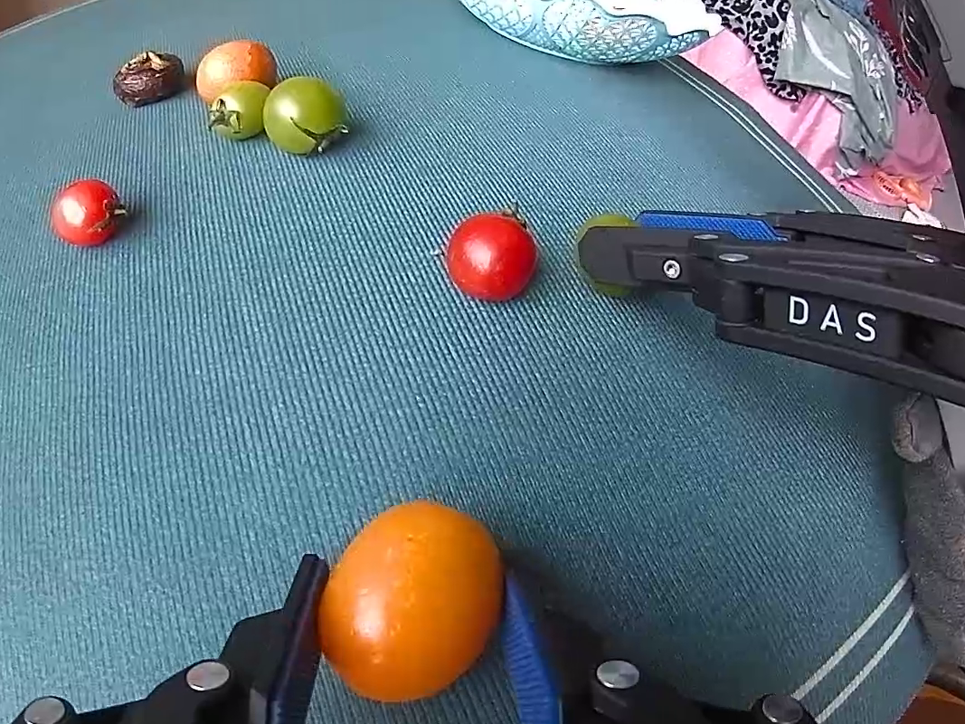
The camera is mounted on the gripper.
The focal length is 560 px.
Which piece, left or right, would the green fruit at 235,114 land in if the picture were sliced top to bottom at a point between the green fruit at 235,114 and the red tomato at 492,257? Answer: left
If you traced a finger across the picture starting from its right side, would it hit the orange fruit at 411,600 after the green fruit at 235,114? Answer: no
In a re-render with exponential distance fog, which would show stronger contrast, the green fruit at 235,114 or the orange fruit at 411,600? Answer: the orange fruit
If the red tomato at 492,257 were picked up and set down right beside the orange fruit at 411,600, would it have moved mostly away from the camera or toward the camera? Answer: toward the camera
